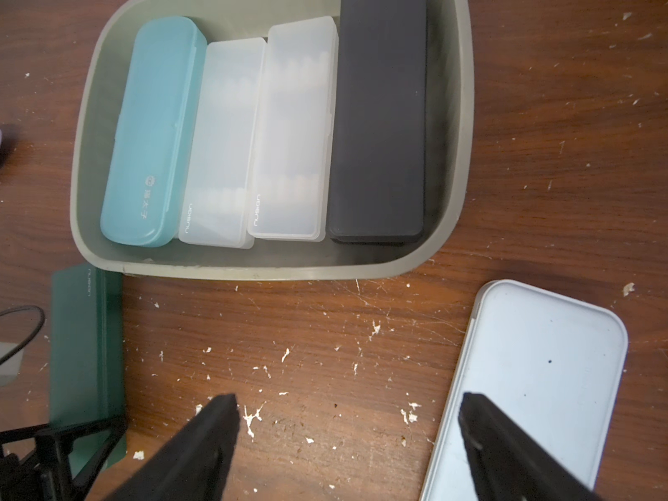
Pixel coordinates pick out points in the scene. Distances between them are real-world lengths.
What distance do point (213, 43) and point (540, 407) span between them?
0.415 meters

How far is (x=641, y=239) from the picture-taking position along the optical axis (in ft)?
0.678

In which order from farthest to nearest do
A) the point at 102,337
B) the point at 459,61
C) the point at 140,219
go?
the point at 102,337 > the point at 140,219 > the point at 459,61

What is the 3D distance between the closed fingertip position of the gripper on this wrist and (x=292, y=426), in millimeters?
187

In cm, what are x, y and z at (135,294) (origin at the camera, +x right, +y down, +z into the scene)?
(-22.3, 4.6, 31.5)

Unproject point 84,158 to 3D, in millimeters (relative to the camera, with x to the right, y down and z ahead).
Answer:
(-252, -87, 284)

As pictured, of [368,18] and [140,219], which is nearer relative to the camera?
[368,18]

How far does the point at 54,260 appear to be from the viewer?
355 millimetres

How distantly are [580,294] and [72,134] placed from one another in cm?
59.3

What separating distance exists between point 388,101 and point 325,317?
176 mm

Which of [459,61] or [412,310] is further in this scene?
[412,310]

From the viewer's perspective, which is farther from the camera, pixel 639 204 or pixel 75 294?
pixel 75 294

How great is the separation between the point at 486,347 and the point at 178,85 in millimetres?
350

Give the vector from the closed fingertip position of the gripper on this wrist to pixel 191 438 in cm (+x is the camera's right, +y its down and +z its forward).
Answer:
(-3.5, -0.9, -2.7)

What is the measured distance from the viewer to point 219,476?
0.247ft

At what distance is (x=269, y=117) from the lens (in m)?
0.272

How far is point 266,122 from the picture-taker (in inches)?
10.71

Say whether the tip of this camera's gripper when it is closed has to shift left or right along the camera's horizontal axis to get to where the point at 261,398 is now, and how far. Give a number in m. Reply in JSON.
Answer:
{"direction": "left", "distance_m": 0.067}

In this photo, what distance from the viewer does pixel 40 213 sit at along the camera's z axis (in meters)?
0.374

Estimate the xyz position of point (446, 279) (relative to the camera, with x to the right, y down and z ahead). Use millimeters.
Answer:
(95, 22, 236)

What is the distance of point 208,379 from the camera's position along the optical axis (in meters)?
0.278

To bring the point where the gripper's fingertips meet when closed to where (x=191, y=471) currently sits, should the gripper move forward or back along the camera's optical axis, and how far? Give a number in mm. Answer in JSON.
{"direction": "back", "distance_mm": 32}

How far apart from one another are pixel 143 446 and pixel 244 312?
0.167 metres

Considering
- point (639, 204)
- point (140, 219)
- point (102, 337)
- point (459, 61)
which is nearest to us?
point (459, 61)

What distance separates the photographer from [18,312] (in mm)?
358

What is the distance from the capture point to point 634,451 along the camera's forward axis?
191 mm

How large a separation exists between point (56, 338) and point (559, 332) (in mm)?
468
